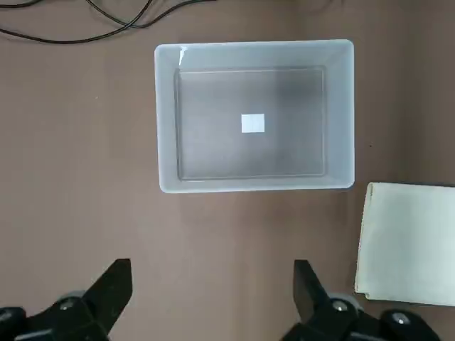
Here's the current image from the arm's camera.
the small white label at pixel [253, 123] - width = 5 cm
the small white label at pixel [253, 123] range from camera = 55 cm
